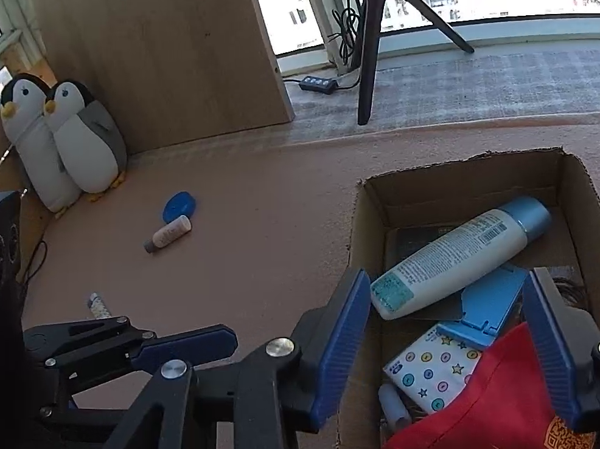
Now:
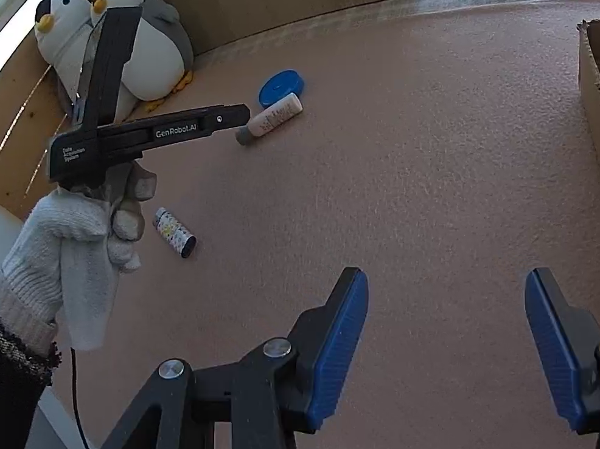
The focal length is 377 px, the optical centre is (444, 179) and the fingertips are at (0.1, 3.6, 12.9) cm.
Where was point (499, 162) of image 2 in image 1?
[306, 293]
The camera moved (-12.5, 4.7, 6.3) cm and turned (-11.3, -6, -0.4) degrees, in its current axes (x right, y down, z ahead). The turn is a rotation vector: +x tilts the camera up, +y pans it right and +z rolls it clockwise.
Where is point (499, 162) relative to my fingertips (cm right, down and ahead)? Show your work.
Same point in image 1: (306, 293)
Lens distortion: too large to triangulate
Depth: about 25.8 cm
Right of the camera = (x - centre x) * depth / focal length = (499 - 444) * 25.8 / 377 = 3.8 cm
Down from the camera = (y - centre y) * depth / focal length = (162 - 179) * 25.8 / 377 = -1.2 cm
Offset = (right, down, depth) - fingertips = (3.8, -1.2, 25.8) - (0.1, 3.6, 12.9) = (3.7, -4.8, 12.9) cm
Between the fingers? no
